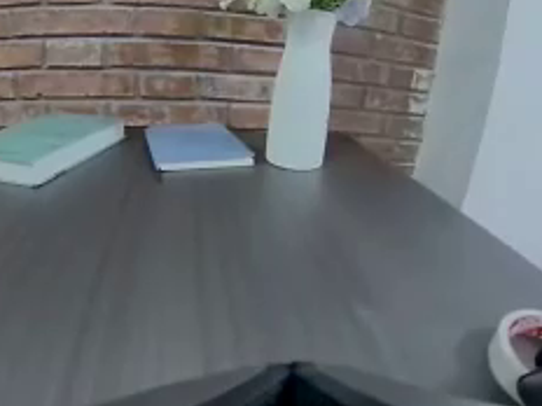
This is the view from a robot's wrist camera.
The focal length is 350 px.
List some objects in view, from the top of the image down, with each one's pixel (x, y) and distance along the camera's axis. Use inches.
white vase: [302, 87], 19.7 in
blue book: [188, 148], 21.6 in

